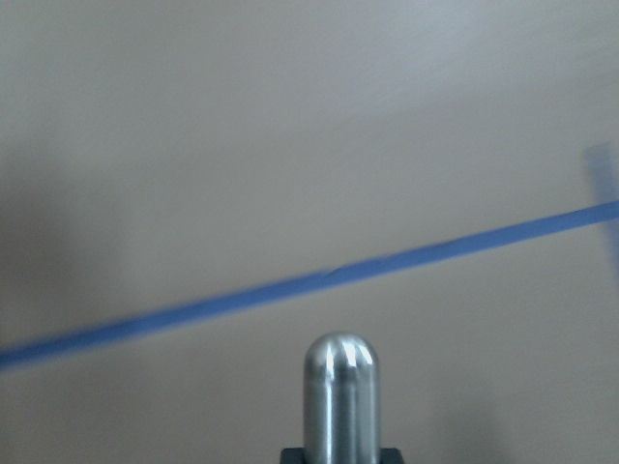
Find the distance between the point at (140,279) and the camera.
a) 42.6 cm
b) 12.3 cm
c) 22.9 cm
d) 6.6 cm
c) 22.9 cm
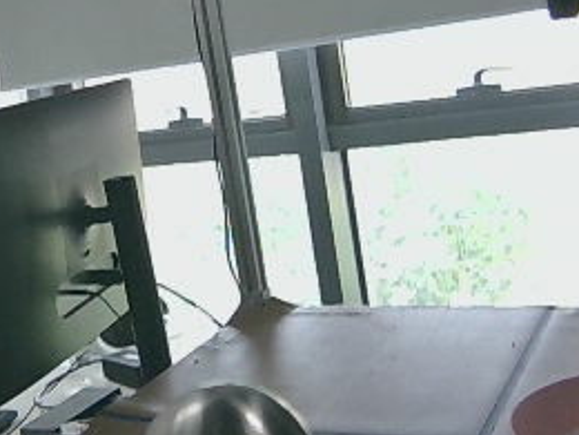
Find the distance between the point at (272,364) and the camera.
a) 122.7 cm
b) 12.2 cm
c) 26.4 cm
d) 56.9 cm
a) 122.7 cm
